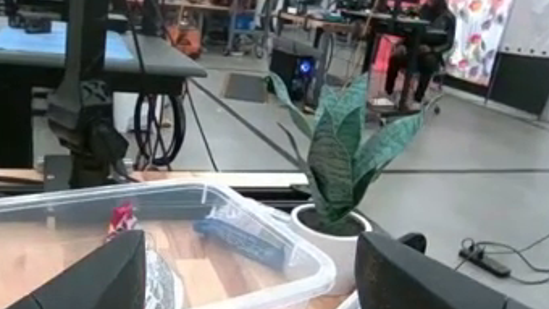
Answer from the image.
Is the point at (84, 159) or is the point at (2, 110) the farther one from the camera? point at (2, 110)
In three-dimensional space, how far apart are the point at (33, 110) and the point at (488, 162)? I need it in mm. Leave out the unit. 4178
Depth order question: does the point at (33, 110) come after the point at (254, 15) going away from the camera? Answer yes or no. No
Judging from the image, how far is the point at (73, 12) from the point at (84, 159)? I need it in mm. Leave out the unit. 189
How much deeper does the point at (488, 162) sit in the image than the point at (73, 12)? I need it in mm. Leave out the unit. 3941
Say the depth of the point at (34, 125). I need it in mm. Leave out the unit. 1002
